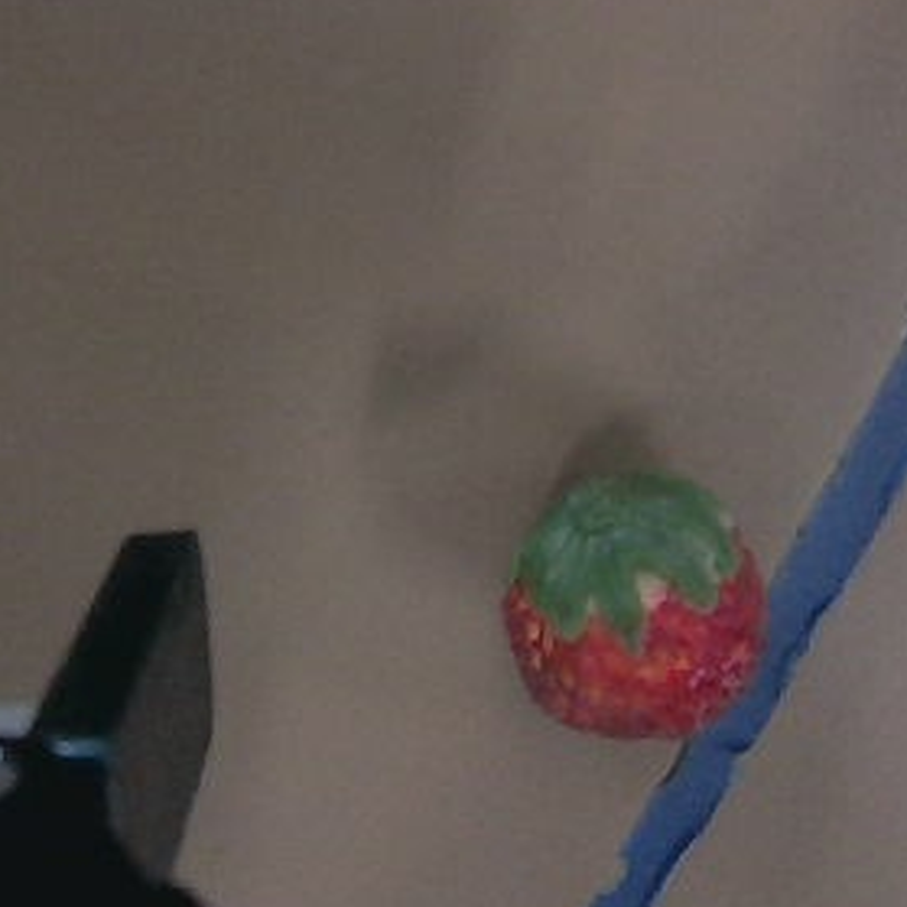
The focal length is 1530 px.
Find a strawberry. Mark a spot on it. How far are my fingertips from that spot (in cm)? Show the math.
Where the fingertips would meet: at (594, 603), depth: about 15.9 cm
Strawberry: at (635, 606), depth: about 17.6 cm
Forward = object depth - fingertip depth = 17.6 - 15.9 = 1.7 cm
Right of the fingertips: about 0.6 cm
Down from the fingertips: about 0.4 cm
Total distance = sqrt(forward^2 + right^2 + down^2) = sqrt(1.7^2 + 0.6^2 + 0.4^2) = 1.8 cm
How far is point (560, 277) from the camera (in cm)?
18.8
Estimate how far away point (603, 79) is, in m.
0.180
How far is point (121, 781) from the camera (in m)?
0.115
